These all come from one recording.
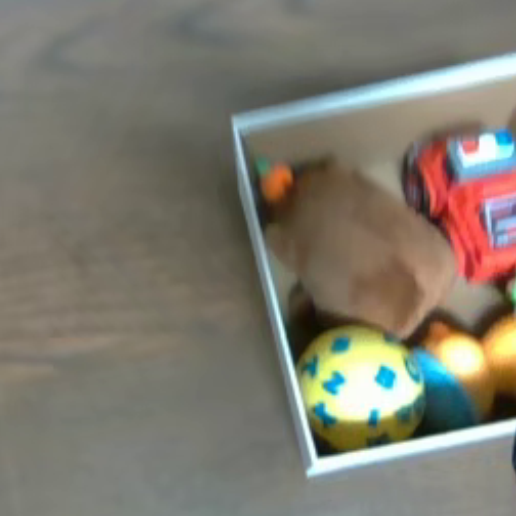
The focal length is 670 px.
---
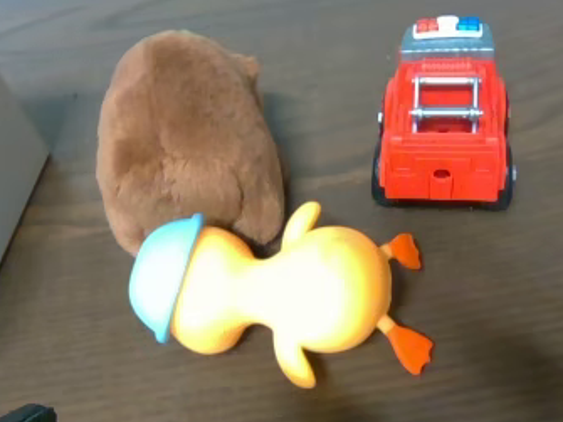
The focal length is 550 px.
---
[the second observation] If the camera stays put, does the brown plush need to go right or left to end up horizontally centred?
right
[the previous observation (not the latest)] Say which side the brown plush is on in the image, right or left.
right
